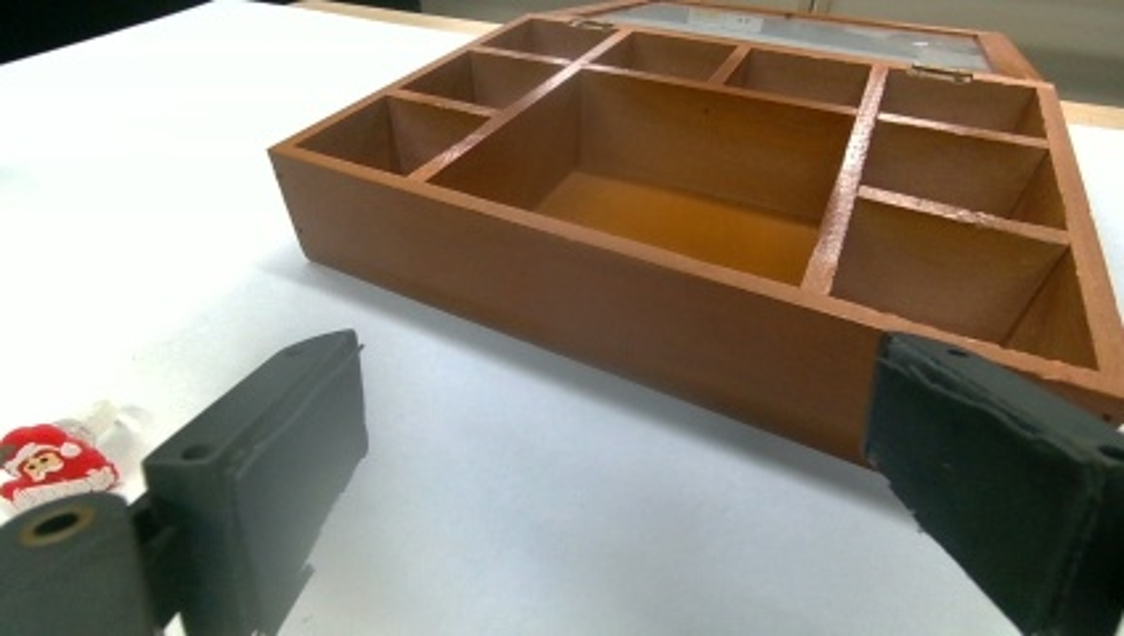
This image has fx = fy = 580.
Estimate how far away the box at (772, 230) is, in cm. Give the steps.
Physical size: about 26.2 cm
Edges: (276, 176), (1104, 267)
Apparent size = sqrt((1104 - 276)^2 + (267 - 176)^2) = 833 px
Depth = focal length * physical size / apparent size = 580 * 26.2 / 833 = 18.2 cm
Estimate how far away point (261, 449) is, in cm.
6.4
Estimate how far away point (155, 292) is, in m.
0.233
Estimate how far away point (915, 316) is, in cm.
19.2
